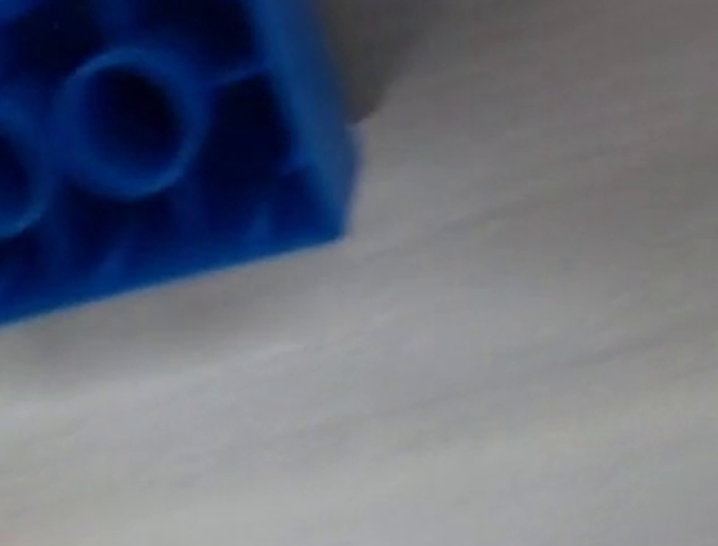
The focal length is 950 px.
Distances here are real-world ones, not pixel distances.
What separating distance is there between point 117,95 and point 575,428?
0.236 ft

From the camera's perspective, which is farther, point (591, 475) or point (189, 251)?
point (591, 475)

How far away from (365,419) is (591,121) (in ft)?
0.159

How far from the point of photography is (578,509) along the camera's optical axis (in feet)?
0.417

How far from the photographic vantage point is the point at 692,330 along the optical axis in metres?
0.111

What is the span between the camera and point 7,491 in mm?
136

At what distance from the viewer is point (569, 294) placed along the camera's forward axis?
0.110 m

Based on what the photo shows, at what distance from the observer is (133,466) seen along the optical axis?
0.427 ft

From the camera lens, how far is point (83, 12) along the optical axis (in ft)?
0.268

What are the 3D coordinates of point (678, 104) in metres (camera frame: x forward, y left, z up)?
(0.097, -0.034, 0.018)

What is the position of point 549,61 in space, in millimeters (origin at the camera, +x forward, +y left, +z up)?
(96, -20, 22)

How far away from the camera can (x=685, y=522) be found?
127 millimetres

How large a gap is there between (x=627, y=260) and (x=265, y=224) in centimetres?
4.6

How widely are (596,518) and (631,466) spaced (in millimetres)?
10

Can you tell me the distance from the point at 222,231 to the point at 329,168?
0.036 ft

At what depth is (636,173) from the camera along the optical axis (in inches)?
3.99

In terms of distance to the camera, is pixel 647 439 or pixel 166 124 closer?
pixel 166 124

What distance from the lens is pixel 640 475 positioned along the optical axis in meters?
0.123

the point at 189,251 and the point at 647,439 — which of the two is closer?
the point at 189,251

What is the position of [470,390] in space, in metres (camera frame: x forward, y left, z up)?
(0.118, -0.014, -0.015)
